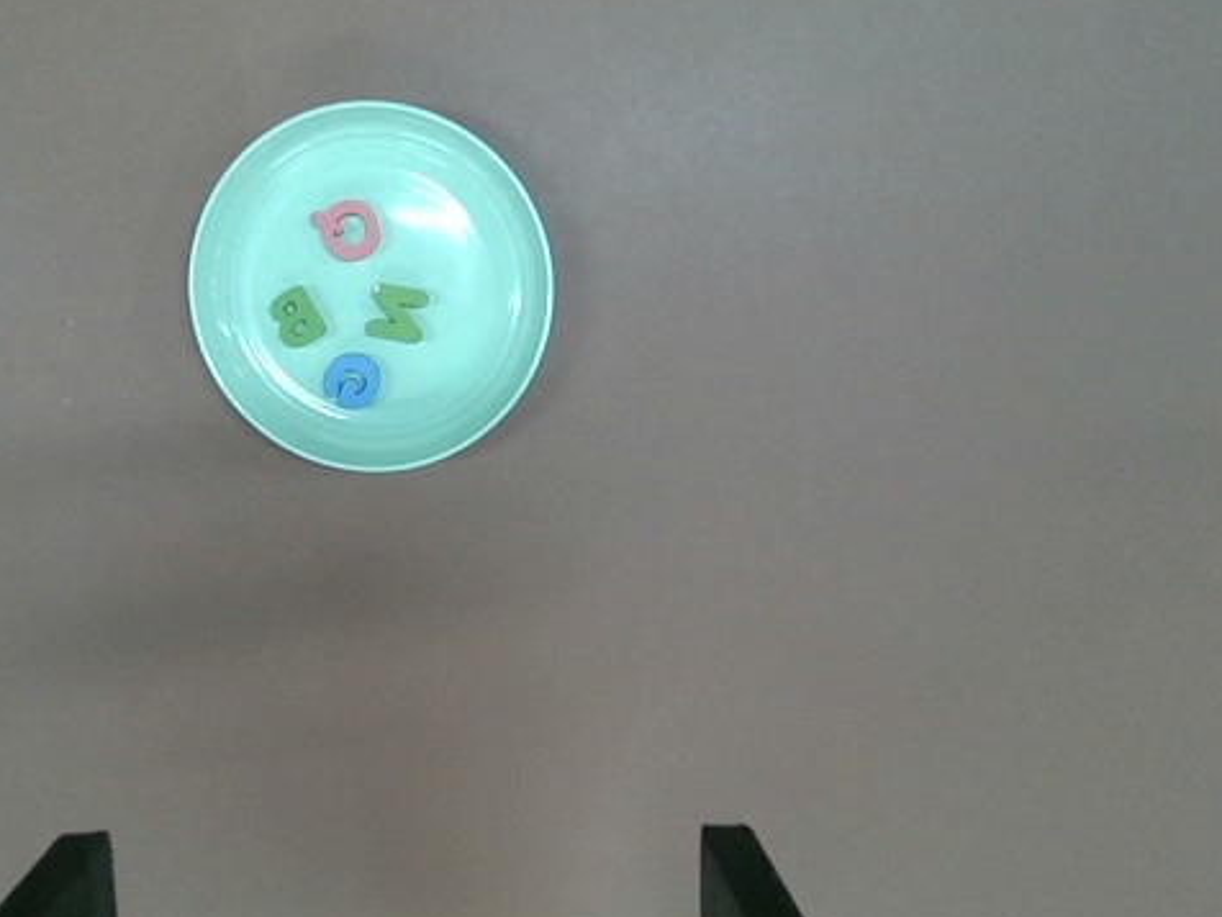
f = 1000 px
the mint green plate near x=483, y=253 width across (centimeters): 20
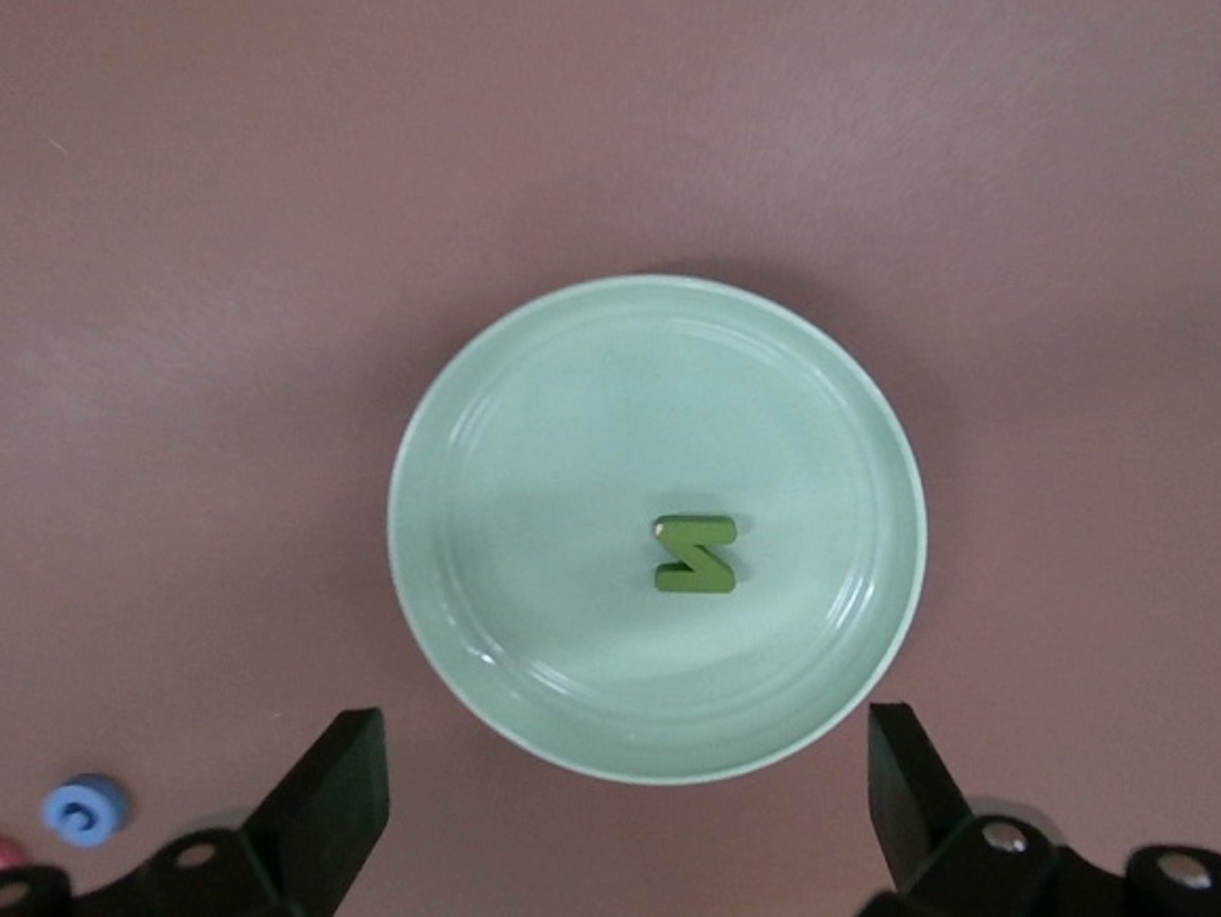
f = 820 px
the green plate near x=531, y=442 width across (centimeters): 20
